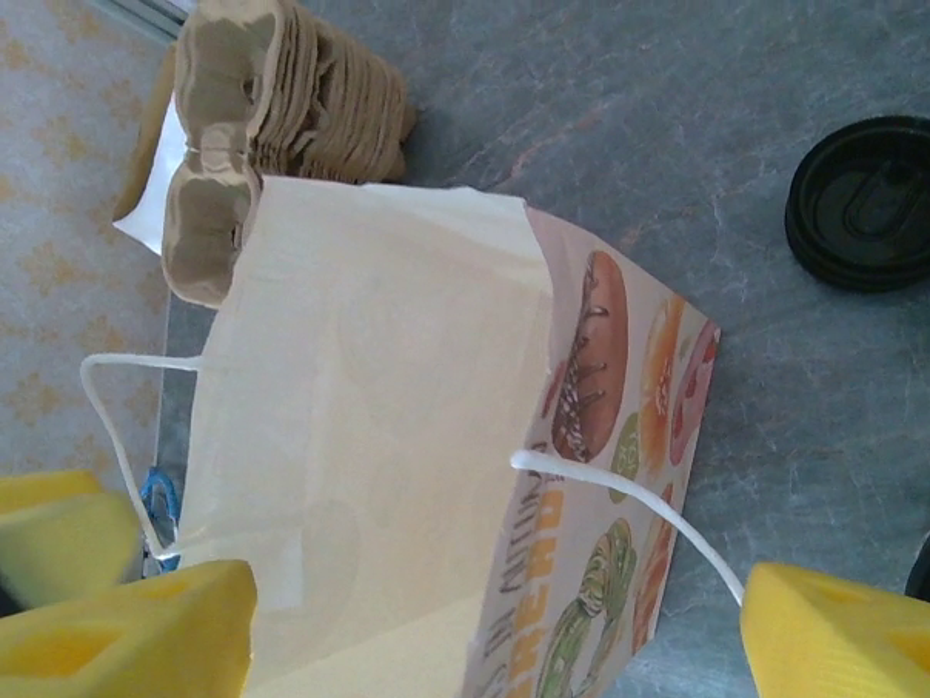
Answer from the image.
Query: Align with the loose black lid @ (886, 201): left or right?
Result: right
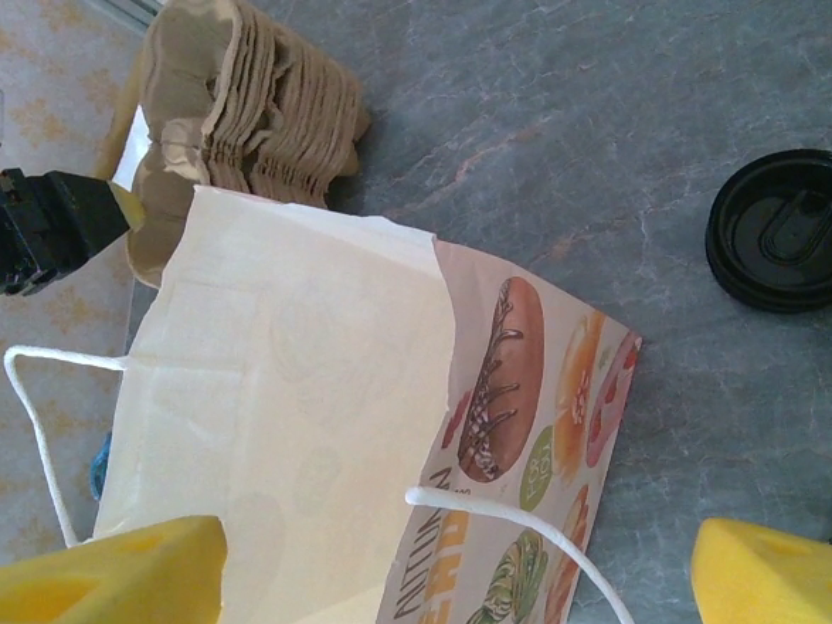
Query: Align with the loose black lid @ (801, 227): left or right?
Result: right
